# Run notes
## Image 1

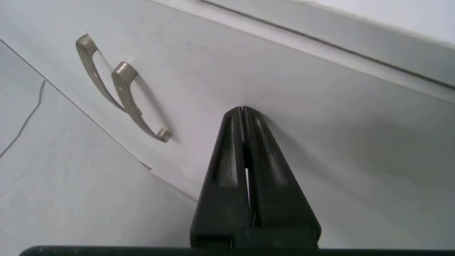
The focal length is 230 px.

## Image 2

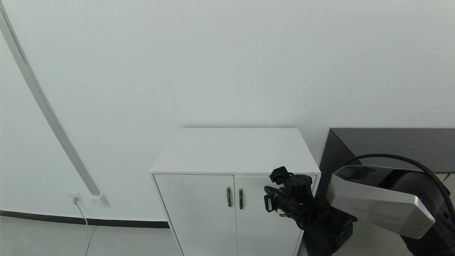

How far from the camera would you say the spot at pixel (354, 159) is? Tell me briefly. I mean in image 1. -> Close to 12.8 cm.
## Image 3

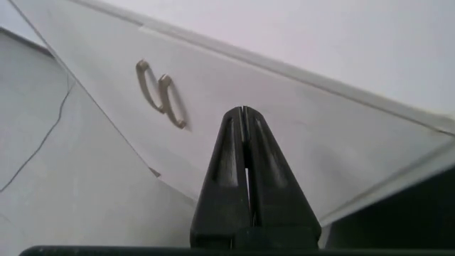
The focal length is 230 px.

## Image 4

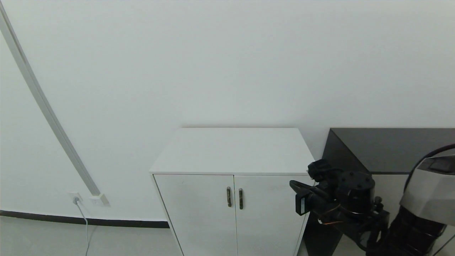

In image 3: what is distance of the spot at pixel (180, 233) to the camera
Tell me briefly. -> Depth: 86.0 cm.
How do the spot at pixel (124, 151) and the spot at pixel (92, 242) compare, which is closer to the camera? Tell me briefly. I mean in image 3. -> The spot at pixel (92, 242) is closer to the camera.
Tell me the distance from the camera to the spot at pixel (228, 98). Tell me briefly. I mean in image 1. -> Somewhere near 14.4 cm.
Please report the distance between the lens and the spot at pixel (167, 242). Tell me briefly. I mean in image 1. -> Approximately 75.9 cm.
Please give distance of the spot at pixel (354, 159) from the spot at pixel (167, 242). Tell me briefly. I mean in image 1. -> Roughly 77.3 cm in a straight line.
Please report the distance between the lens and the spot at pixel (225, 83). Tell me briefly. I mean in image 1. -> 13.5 cm.
